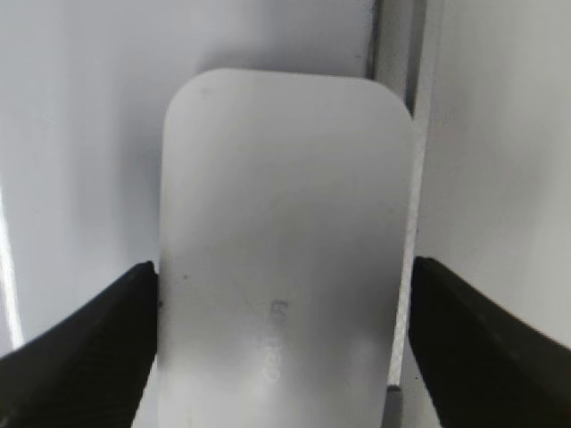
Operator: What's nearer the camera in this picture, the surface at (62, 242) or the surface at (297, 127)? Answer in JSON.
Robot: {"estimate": "surface at (297, 127)"}
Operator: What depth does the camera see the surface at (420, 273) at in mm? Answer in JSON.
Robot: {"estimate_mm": 111}
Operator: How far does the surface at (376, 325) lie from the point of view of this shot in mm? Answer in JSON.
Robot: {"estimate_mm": 122}
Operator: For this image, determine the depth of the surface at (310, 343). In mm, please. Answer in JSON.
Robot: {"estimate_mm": 121}
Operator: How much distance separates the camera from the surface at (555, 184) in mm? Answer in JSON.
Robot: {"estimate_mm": 148}
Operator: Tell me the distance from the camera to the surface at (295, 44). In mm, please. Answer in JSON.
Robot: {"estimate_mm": 132}
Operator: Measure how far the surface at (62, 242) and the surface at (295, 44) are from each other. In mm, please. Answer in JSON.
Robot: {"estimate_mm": 100}
